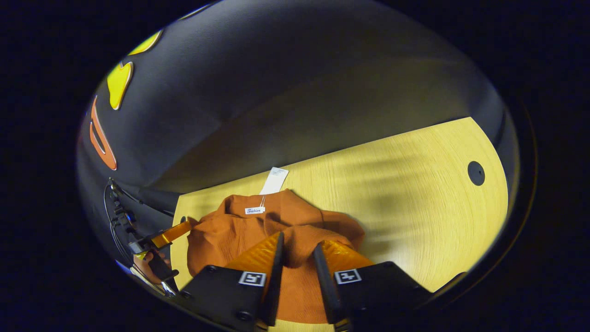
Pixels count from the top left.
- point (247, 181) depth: 343 millimeters
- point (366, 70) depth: 108 millimeters
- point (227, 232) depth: 260 millimeters
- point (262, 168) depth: 319 millimeters
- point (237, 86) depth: 114 millimeters
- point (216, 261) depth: 228 millimeters
